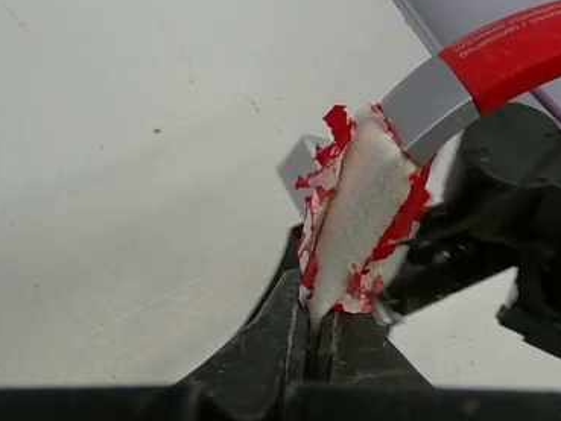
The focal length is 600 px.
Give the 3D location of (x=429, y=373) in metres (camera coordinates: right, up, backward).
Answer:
(0.154, -0.169, -0.602)

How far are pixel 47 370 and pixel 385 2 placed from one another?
603 millimetres

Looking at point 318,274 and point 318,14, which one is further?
point 318,14

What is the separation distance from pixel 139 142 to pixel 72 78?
0.290 ft

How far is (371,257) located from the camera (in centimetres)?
11.0

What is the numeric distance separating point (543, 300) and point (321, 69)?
1.506 ft

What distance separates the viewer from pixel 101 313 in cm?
52.6

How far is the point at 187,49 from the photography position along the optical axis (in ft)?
2.164

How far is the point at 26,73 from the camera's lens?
58.8 cm

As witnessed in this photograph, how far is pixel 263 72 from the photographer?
2.239 feet

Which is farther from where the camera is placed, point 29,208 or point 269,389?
point 29,208

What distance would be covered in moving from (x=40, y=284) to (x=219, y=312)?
152mm

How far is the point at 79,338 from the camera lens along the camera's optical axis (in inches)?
20.19

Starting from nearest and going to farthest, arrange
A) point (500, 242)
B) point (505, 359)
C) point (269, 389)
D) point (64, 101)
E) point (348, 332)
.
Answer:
point (269, 389) → point (348, 332) → point (500, 242) → point (64, 101) → point (505, 359)

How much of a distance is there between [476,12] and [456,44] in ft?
2.474

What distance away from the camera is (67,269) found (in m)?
0.532

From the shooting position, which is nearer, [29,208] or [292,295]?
[292,295]

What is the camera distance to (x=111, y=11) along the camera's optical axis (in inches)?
25.42

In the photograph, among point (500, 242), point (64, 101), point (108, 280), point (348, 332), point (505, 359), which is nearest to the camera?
point (348, 332)

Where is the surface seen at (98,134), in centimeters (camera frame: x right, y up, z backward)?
(-17.1, 7.2, -58.8)

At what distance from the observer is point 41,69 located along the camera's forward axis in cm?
59.5

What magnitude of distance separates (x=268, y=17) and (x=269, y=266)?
0.309 metres

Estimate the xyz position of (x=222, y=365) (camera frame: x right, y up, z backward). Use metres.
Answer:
(-0.008, -0.023, -0.089)
